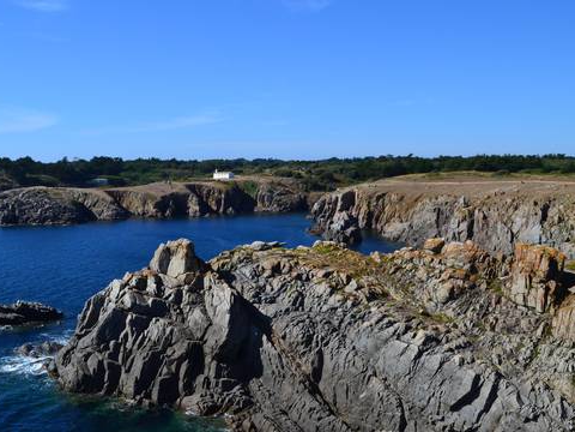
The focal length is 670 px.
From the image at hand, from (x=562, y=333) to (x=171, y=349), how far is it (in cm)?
2893

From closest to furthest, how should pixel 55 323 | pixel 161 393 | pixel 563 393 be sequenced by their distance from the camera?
pixel 563 393
pixel 161 393
pixel 55 323

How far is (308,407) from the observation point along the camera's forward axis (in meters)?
48.4

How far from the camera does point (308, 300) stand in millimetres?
53628

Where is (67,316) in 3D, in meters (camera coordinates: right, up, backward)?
(-26.29, -11.99, -78.61)

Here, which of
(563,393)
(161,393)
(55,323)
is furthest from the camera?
(55,323)

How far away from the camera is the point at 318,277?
5480cm

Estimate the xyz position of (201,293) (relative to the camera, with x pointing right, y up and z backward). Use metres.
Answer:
(-7.21, -6.51, -55.82)

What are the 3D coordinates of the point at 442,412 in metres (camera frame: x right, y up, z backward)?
(10.29, -13.02, -44.94)

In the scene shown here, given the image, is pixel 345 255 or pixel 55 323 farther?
pixel 55 323

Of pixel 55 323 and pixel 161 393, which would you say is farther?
pixel 55 323

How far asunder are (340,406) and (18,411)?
83.0 ft

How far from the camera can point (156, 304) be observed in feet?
181

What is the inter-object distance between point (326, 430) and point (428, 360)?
8.56 meters

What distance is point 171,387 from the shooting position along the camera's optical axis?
5290 centimetres

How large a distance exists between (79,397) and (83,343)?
15.3 ft

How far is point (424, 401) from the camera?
4567 centimetres

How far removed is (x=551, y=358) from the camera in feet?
146

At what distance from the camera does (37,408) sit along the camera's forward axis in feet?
171

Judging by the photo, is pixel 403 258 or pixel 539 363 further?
pixel 403 258

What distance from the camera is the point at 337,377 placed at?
49.4m

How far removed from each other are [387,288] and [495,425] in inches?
562

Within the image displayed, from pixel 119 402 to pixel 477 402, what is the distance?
27363 millimetres
